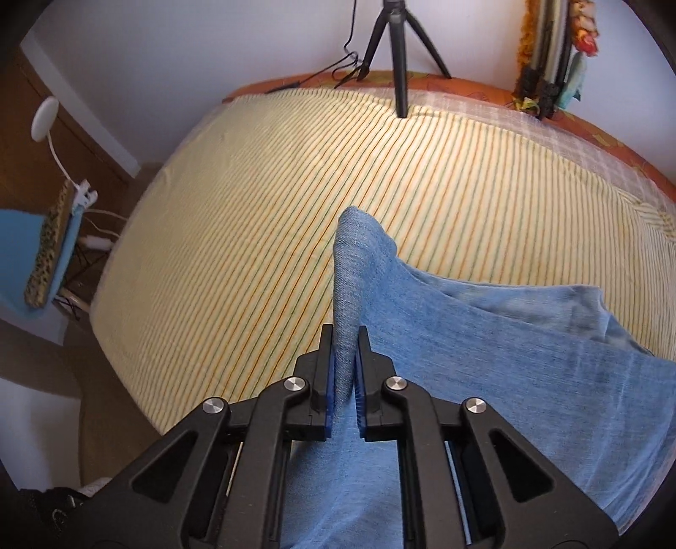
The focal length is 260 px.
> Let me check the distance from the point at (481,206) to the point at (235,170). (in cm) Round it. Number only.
32
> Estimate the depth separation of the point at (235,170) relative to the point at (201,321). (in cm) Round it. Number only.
9
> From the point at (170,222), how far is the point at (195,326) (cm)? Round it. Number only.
19
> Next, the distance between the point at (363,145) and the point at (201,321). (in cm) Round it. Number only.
27
